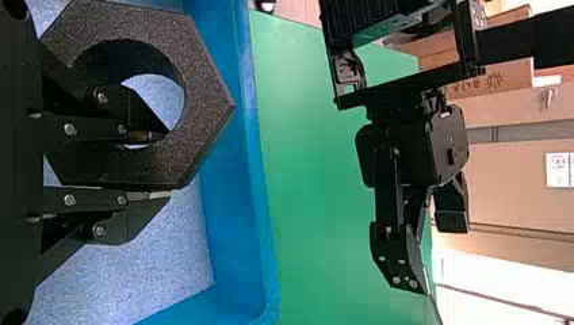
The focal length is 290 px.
[request] I want to know how far the point at (444, 163) is from the point at (553, 180). Use cm. Answer in JSON.
[reply] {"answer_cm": 225.2}
[request] how much further is the point at (233, 56) than the point at (424, 81) from the cam
Use cm. Answer in JSON.
[reply] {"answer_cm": 9.1}
[request] What's the distance to the point at (506, 222) from the camera position? Use cm. Answer in JSON.
[reply] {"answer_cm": 196.6}
[request] Estimate the camera's range to the point at (444, 163). Use cm. Answer in JSON.
[reply] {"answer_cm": 19.3}
[request] What depth does the camera see the point at (94, 276) at? Use cm. Answer in JSON.
[reply] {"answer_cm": 26.6}
[request] From where this photo was taken, how far away is the point at (332, 186)? Use cm. Answer in JSON.
[reply] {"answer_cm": 55.1}
[request] How far into the scene is the point at (553, 180), counting from the camera? Use cm. Answer in JSON.
[reply] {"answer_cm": 181.6}
